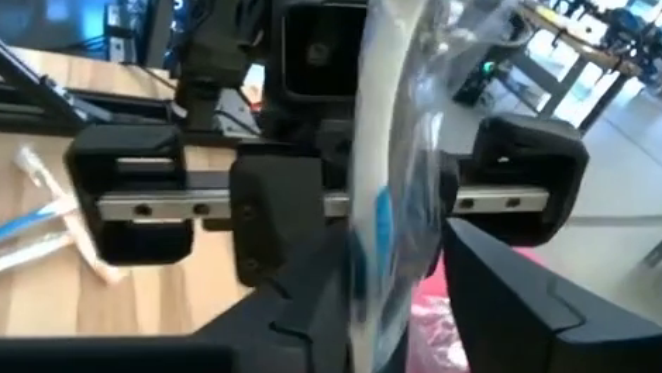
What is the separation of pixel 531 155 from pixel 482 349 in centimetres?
10.9

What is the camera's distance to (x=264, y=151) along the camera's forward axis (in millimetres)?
164

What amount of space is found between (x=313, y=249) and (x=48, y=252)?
1.335 ft

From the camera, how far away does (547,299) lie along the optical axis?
0.065 metres

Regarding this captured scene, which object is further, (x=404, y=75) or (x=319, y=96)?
(x=319, y=96)

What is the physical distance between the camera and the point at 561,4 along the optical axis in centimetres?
367.9

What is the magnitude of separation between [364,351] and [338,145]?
85 mm

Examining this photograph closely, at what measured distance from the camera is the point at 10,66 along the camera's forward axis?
1.513 feet

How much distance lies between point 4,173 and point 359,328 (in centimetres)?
48.4

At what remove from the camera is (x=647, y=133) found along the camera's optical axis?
14.650 feet

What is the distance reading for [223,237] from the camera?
0.501m

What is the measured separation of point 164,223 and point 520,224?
150 millimetres

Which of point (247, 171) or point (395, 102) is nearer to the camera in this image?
point (395, 102)

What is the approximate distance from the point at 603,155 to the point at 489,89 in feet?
3.977

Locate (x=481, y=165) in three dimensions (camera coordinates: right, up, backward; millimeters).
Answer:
(60, 8, -180)

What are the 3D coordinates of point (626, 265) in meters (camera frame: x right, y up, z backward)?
(1.704, -0.458, -2.541)

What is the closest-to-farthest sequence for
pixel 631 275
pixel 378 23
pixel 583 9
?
pixel 378 23
pixel 631 275
pixel 583 9

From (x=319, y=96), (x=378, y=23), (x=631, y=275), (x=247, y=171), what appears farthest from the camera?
(x=631, y=275)

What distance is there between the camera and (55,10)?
2087 millimetres

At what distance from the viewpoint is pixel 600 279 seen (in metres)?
2.344

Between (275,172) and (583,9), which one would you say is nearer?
(275,172)

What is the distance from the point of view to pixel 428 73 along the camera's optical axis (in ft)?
0.305

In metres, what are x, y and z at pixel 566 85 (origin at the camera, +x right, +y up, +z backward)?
(1.645, 0.705, -3.053)
